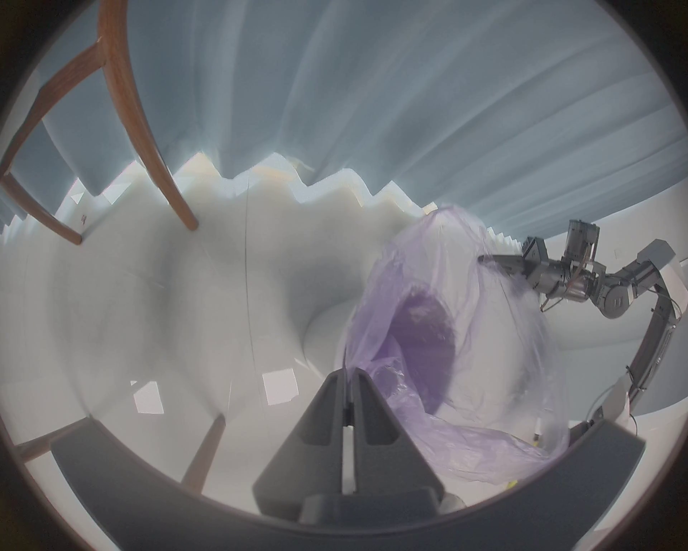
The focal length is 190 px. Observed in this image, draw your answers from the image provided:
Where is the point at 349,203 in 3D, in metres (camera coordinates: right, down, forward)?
(0.015, -0.217, 0.537)

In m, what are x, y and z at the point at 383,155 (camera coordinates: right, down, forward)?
(0.099, -0.306, 0.416)

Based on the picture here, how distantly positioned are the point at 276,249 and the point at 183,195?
26.8cm

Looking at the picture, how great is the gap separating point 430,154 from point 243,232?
0.54m

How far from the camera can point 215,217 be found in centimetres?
35.5

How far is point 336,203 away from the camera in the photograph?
1.691 ft

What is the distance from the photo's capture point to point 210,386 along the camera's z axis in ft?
0.90

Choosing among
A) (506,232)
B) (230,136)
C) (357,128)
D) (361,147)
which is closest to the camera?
(230,136)

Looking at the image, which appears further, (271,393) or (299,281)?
(299,281)

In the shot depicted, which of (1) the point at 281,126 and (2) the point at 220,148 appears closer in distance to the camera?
(2) the point at 220,148

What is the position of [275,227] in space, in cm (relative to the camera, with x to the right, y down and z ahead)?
(-16.5, -11.5, 41.8)

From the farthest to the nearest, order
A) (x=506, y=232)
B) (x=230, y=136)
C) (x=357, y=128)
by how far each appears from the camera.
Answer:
(x=506, y=232)
(x=357, y=128)
(x=230, y=136)

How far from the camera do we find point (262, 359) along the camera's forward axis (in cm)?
33.9

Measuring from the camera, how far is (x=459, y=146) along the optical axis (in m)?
0.39

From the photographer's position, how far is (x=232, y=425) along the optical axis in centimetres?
26.3

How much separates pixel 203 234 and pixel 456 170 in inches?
26.78

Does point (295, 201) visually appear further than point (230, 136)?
Yes

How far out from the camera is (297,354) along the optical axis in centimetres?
37.6

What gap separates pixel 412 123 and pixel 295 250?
1.296ft

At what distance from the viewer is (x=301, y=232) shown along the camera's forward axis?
44.6 centimetres

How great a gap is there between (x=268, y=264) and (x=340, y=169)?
0.33 m

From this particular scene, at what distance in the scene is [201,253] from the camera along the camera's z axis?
328 millimetres

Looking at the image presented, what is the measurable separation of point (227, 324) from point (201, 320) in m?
0.05
